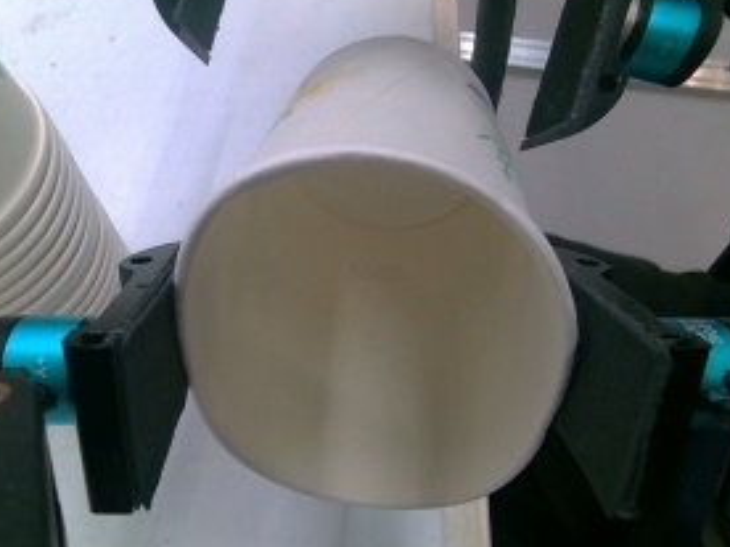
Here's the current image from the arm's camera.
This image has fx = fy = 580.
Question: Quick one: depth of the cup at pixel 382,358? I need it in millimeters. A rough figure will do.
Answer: The depth is 114 mm.

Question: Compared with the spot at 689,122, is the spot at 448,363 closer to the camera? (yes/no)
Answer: yes

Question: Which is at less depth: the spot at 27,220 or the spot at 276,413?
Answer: The spot at 276,413 is closest.

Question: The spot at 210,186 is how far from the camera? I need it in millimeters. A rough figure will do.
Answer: Maybe 252 mm.

